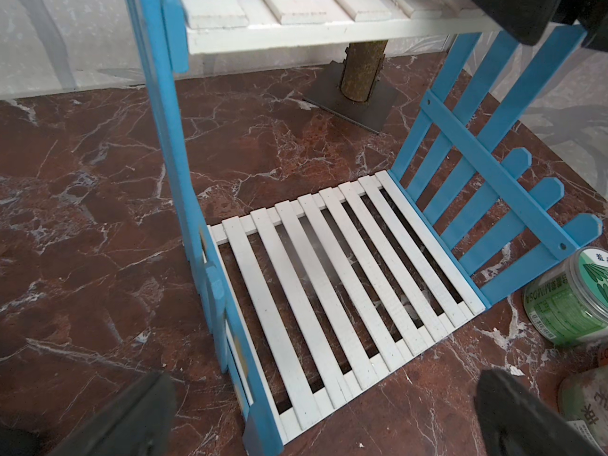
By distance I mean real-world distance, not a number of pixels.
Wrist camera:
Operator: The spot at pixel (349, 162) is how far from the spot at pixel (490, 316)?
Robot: 26.8 cm.
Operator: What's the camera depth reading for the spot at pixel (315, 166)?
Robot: 45.9 cm.
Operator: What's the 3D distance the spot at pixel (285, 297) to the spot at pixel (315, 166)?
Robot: 19.5 cm.
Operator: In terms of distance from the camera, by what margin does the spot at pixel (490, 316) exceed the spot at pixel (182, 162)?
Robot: 23.5 cm.
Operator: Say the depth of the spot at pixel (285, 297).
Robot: 34.6 cm.
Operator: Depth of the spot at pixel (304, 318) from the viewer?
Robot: 32.1 cm.
